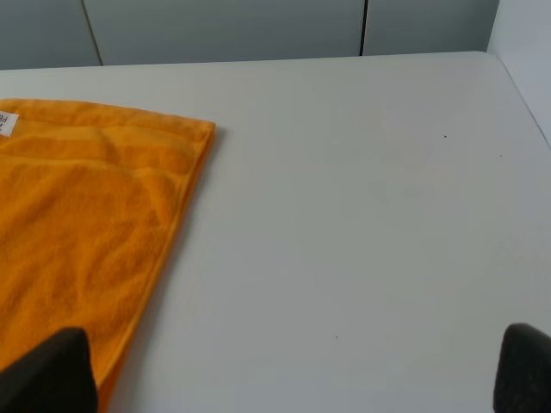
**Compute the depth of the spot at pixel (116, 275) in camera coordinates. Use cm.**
approx. 43.0 centimetres

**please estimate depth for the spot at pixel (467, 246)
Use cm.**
approx. 45.0 centimetres

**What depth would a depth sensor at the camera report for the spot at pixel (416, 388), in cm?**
approx. 36.8 centimetres

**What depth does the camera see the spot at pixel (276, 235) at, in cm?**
approx. 46.4 centimetres

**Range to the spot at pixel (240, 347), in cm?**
approx. 39.4 centimetres

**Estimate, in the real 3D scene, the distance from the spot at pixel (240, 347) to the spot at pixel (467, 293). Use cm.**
approx. 18.6 centimetres

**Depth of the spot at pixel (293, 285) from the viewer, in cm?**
approx. 42.9 centimetres

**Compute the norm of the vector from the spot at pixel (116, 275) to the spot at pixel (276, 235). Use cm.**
approx. 14.0 centimetres

